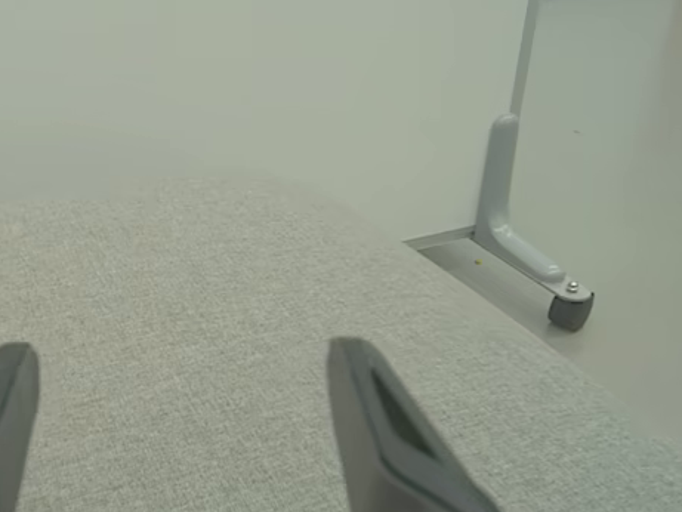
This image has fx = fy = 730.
The depth of the surface at (275, 132) is 930 mm.
The estimated distance from the surface at (233, 230) to the surface at (104, 373) is 167 mm.
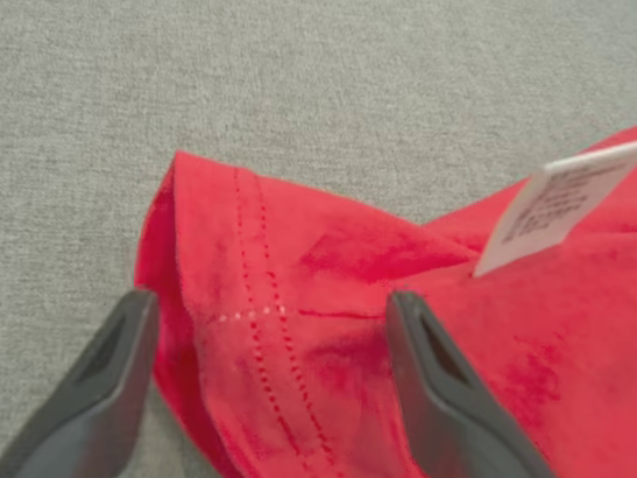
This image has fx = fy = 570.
The depth of the surface at (101, 450) is 73 mm.
The estimated distance from the surface at (143, 72) to the surface at (101, 450) is 140 mm.
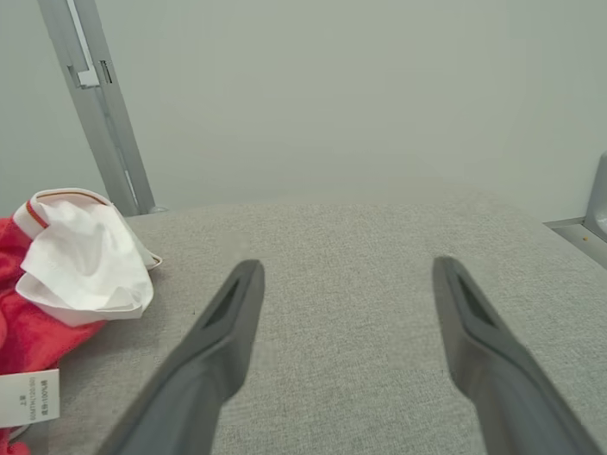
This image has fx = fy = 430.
The depth of the surface at (368, 280) is 332 mm.
The estimated distance from the surface at (566, 54) to the surface at (95, 339) is 906 mm.
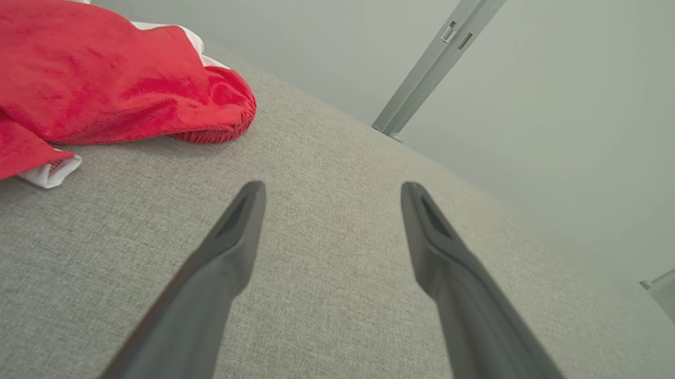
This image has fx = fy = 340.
The depth of the surface at (673, 198) is 867 mm.
The estimated distance from the surface at (63, 9) to the surface at (613, 19) is 835 mm.
